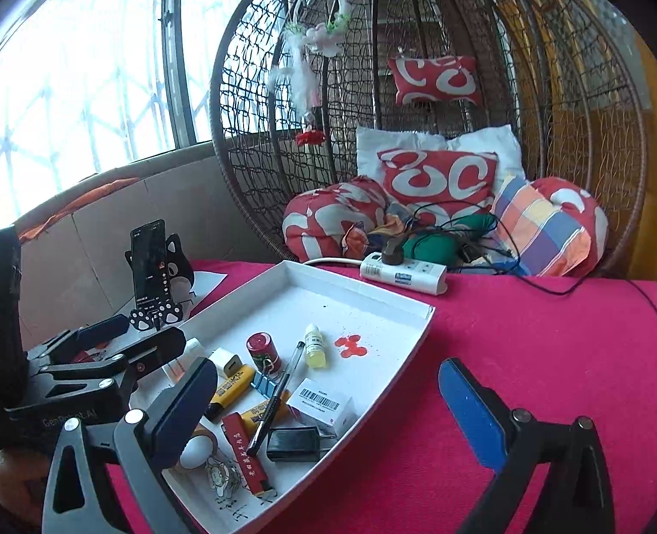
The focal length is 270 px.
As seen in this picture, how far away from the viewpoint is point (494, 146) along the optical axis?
26.31 inches

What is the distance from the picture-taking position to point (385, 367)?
0.858ft

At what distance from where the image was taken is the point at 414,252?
0.50 metres

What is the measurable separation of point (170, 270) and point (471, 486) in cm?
50.7

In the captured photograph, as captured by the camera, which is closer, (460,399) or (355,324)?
(460,399)

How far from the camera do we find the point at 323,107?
0.77 m

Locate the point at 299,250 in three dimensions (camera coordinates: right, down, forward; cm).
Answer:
(-5.4, -3.1, 49.7)

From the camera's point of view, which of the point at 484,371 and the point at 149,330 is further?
the point at 149,330

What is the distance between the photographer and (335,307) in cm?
36.3

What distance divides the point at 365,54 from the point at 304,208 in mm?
684

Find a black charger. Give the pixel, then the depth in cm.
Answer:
[298,443], 17.9 cm

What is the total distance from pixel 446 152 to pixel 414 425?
0.78 meters

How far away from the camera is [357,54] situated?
27.62 inches

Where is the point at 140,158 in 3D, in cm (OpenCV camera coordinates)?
(-58.1, -34.9, 62.4)

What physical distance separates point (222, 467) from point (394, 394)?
176mm

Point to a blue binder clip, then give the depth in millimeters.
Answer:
(264, 384), 247 millimeters

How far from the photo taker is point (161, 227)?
0.39 meters

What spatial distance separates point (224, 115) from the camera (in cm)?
50.3

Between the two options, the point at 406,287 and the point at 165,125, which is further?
the point at 165,125
